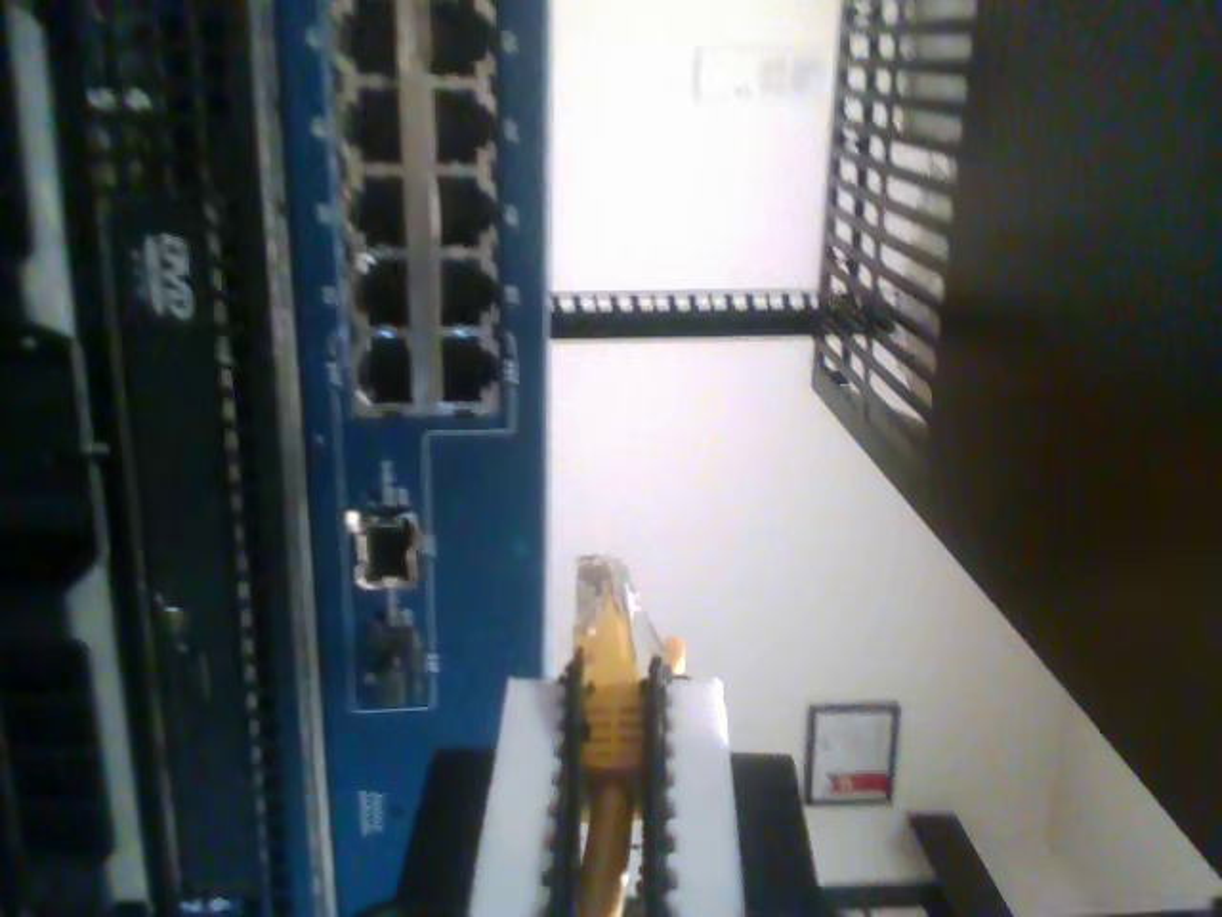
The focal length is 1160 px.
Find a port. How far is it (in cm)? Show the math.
Position in the image: (384, 533)
Edges: (381, 507), (387, 587)
Apparent size = sqrt((387 - 381)**2 + (587 - 507)**2) = 80 px
Physical size ~ 1.5 cm
Distance from the camera = focal length * physical size / apparent size = 1160 * 1.5 / 80 = 21.8 cm
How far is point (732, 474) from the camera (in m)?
3.884
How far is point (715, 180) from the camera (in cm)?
279.7
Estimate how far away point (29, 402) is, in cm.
18.6
